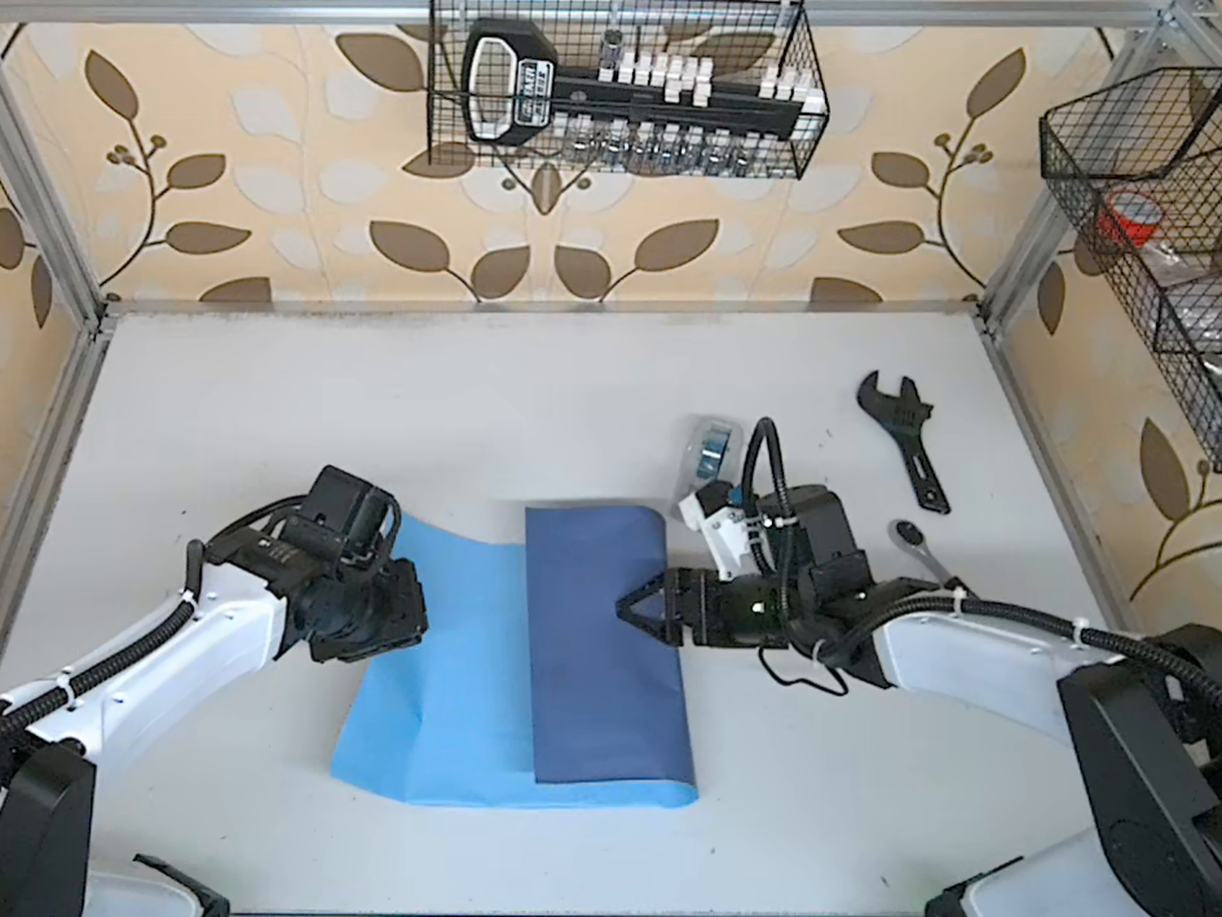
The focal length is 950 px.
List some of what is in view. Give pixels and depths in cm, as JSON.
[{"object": "red handled ratchet wrench", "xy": [907, 533], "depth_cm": 100.2}, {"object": "black adjustable wrench", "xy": [903, 411], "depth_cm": 111.0}]
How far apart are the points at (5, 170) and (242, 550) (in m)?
0.69
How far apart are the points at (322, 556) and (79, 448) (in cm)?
54.9
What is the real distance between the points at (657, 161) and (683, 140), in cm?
3.0
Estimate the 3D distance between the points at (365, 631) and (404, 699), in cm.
15.4
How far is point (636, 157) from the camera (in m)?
0.90
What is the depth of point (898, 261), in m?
1.21
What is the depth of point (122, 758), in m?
0.48
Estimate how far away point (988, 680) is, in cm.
57.2
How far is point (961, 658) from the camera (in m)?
0.59
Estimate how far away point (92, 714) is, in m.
0.47
